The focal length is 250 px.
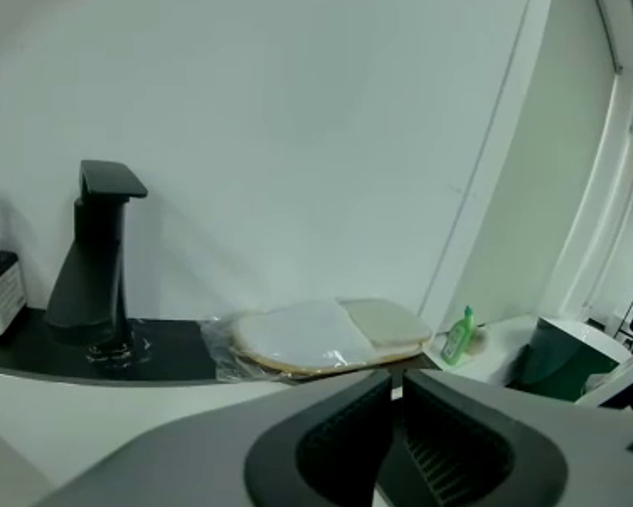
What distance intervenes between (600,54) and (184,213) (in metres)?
1.981

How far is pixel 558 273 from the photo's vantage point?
124.0 cm

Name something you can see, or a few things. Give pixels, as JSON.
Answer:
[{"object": "black faucet", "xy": [100, 263]}]

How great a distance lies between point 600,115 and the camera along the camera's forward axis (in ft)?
2.621

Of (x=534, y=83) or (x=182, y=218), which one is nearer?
(x=182, y=218)

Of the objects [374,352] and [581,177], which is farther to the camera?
[581,177]

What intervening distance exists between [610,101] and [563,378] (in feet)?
6.206

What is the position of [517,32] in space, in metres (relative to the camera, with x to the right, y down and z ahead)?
(0.358, -0.455, 0.297)

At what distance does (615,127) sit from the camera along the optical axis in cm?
80.5

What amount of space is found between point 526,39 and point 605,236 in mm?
2225

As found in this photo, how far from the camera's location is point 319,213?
13.51 inches

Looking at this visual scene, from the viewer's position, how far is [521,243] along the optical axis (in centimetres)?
91.4

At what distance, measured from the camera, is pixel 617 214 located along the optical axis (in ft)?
4.136

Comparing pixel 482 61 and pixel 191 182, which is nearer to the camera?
pixel 191 182

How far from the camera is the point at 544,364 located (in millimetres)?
858

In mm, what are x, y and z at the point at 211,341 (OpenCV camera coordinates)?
(-129, 102, 307)

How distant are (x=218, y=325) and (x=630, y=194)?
3538 millimetres

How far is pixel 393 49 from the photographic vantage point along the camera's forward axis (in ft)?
0.904
